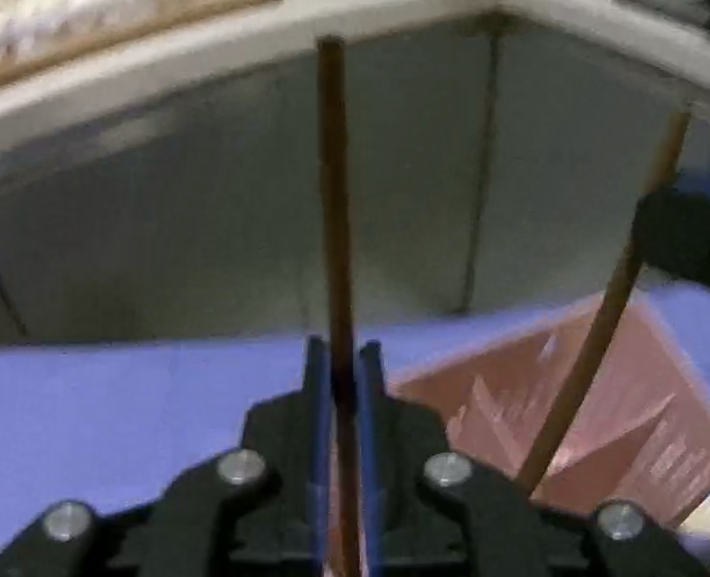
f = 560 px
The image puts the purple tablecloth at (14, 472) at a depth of 280 millimeters.
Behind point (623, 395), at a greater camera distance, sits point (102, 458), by 55 millimeters.
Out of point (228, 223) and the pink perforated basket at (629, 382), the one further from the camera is point (228, 223).
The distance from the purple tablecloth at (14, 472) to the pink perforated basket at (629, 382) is 340 millimeters.
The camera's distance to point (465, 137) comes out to 852 millimeters.
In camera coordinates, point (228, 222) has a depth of 661 millimeters.
